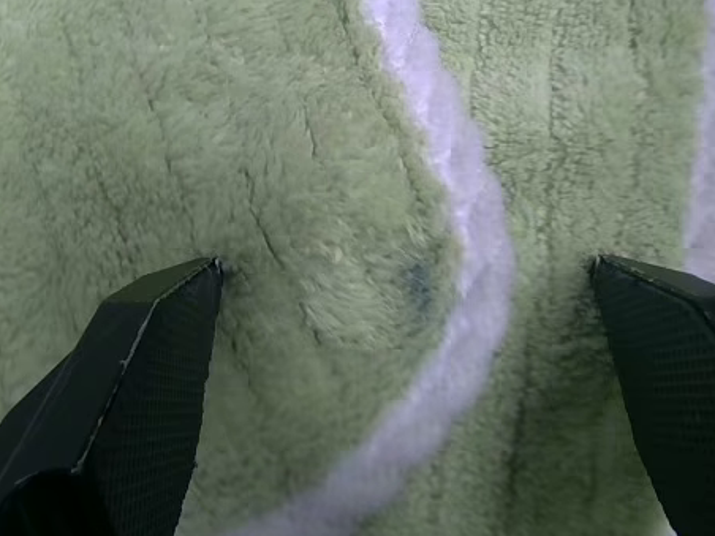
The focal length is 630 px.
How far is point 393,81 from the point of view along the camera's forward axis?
0.094 meters

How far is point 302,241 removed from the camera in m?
0.096

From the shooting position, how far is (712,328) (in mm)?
70

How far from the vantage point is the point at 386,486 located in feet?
0.298

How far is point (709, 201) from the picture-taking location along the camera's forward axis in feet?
0.313

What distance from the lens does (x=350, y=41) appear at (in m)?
0.096

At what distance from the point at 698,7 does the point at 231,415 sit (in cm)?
9.6

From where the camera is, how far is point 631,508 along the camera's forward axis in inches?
3.51

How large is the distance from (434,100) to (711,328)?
1.95 inches

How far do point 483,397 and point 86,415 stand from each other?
0.055 meters

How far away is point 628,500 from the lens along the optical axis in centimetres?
9.0

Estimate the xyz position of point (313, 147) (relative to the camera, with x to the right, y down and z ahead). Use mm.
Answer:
(-7, -19, 97)

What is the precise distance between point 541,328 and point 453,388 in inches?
0.64

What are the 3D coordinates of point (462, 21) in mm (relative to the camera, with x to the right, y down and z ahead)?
(17, -40, 98)

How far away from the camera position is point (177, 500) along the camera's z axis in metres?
0.078

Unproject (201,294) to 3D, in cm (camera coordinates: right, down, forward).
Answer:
(-2.2, 0.4, 8.8)

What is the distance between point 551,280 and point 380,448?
0.036m
